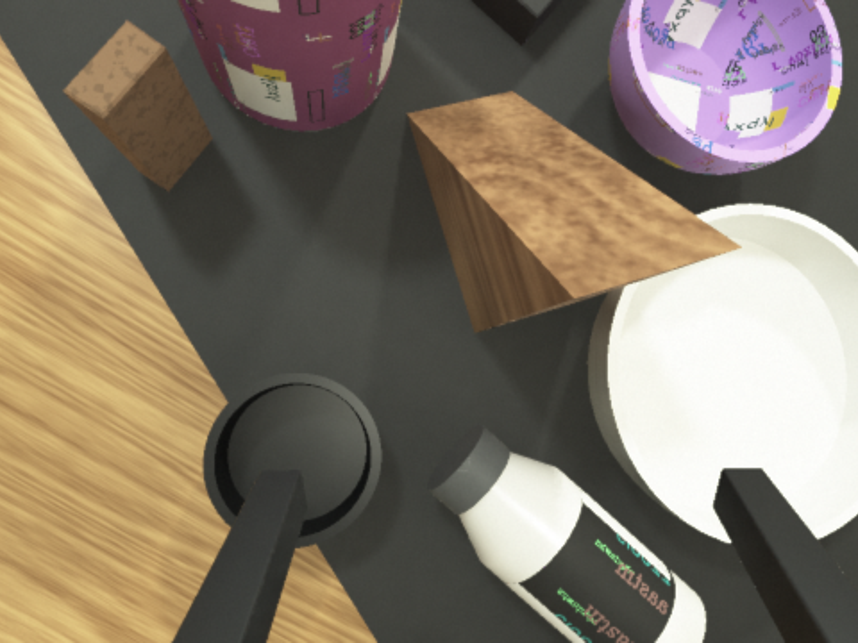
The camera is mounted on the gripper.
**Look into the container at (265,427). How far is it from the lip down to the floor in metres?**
About 0.020 m.

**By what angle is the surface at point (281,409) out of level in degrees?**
About 0 degrees.

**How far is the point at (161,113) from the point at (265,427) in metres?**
About 0.110 m.

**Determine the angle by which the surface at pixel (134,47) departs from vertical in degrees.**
About 90 degrees.

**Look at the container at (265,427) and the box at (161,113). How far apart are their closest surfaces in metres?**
About 0.080 m.

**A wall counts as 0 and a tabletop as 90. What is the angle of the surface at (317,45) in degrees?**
About 0 degrees.

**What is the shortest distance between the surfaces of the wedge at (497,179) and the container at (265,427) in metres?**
About 0.053 m.

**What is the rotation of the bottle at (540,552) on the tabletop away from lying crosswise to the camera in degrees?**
About 42 degrees.

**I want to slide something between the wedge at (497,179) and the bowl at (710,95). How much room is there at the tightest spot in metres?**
About 0.029 m.

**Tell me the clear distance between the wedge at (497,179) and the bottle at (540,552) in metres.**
About 0.035 m.

